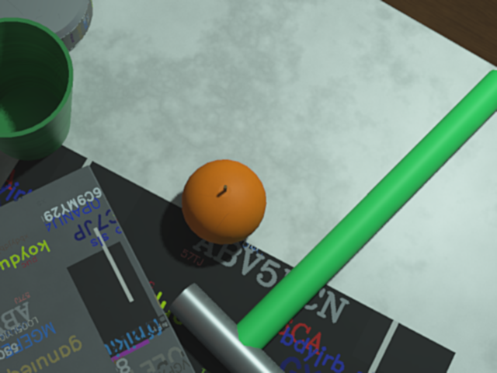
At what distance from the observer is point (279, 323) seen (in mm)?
703

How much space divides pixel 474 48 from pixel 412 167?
1144 millimetres

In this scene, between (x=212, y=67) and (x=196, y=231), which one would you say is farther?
(x=212, y=67)

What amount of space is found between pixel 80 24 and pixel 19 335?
0.240 m

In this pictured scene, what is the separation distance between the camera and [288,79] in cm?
78.1

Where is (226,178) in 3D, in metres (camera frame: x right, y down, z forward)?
(-0.016, -0.006, 0.696)

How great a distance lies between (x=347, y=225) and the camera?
723mm

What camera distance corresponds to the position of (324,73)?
0.784m

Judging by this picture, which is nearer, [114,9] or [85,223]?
[85,223]

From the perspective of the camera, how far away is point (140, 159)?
2.480 ft

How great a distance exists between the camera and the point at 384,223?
0.736 meters

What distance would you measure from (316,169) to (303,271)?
9.0 centimetres

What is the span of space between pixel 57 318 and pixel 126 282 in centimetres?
5.4

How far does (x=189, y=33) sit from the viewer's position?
788mm

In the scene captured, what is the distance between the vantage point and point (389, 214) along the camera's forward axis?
2.402ft

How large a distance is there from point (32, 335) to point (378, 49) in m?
0.349

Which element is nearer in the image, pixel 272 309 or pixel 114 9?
pixel 272 309

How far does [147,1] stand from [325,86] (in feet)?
0.523

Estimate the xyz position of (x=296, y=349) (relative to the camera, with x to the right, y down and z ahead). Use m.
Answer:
(0.035, 0.119, 0.720)

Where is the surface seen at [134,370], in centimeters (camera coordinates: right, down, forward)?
(-7.9, 12.8, 68.5)

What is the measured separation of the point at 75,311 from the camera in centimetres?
69.4
